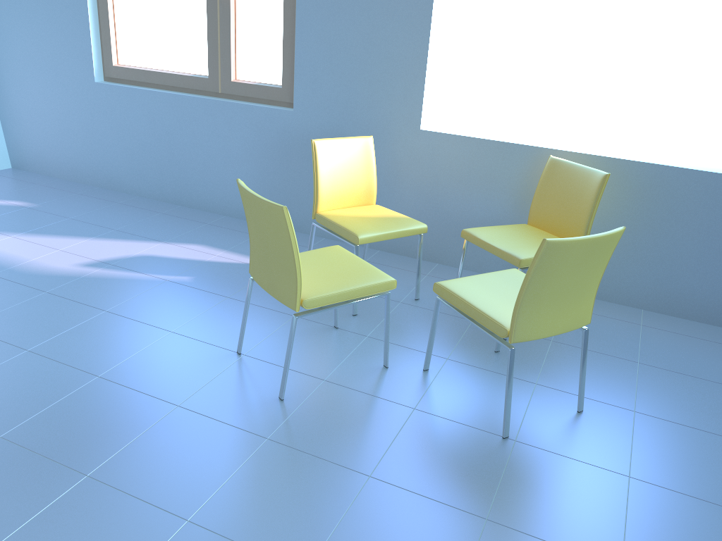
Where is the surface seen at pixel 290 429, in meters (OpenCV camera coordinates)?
(-0.23, 0.52, 2.03)

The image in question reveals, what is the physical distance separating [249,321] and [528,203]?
1503mm

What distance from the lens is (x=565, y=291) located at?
6.45ft

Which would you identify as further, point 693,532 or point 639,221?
point 639,221

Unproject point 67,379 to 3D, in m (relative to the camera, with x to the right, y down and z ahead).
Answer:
(-1.03, 0.38, 2.20)

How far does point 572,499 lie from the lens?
1.82 m

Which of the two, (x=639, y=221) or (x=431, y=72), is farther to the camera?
(x=431, y=72)

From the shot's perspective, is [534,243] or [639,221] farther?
[639,221]

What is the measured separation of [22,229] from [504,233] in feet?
8.62

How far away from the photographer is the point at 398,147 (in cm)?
333

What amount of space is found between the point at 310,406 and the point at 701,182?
2.00m

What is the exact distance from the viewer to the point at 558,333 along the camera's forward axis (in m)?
2.04

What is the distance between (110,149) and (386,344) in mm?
2759

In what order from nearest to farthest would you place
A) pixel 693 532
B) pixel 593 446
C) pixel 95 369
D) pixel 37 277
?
pixel 693 532
pixel 593 446
pixel 95 369
pixel 37 277

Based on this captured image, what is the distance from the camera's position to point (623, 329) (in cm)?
286

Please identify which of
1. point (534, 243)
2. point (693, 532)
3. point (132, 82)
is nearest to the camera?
point (693, 532)

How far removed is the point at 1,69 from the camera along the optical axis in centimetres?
436

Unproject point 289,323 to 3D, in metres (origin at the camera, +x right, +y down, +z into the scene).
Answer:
(-0.31, 0.23, 2.69)

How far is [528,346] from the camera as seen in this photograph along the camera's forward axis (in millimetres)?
2648

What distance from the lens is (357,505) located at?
5.70 feet

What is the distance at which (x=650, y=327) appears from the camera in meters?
2.90

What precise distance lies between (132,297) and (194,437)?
1080 mm

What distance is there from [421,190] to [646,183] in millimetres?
1101
